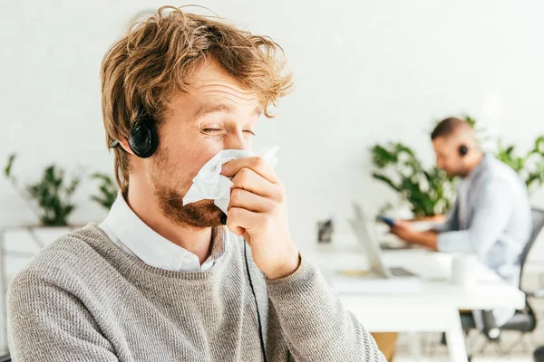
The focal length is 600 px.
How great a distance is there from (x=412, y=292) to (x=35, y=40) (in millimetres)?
3346

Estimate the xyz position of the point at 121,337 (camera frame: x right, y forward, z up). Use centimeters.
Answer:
(-24, 95, -25)

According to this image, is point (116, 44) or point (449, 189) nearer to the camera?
point (116, 44)

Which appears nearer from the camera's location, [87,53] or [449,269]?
[449,269]

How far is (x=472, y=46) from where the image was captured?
4.28m

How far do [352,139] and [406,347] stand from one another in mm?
1491

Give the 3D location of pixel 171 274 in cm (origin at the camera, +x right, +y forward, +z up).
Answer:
(-18, 107, -17)

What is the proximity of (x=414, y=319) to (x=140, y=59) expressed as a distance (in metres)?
1.31

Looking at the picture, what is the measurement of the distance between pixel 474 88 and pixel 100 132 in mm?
2690

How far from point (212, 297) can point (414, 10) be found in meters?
3.66

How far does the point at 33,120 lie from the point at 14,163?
33 cm

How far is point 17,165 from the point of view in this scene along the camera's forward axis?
4238mm

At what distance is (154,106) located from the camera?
113cm

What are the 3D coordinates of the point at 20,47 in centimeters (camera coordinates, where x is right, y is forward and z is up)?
(-177, 422, 94)

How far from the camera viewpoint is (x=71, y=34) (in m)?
4.25

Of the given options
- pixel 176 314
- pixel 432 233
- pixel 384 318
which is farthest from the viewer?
pixel 432 233

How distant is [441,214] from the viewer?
13.6ft

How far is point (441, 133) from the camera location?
11.1 ft

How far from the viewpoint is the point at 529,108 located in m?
4.24

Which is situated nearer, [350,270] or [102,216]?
[350,270]

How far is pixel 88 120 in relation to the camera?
429 cm

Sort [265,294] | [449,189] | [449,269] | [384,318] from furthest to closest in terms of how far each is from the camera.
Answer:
[449,189] → [449,269] → [384,318] → [265,294]

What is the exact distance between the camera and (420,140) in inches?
169
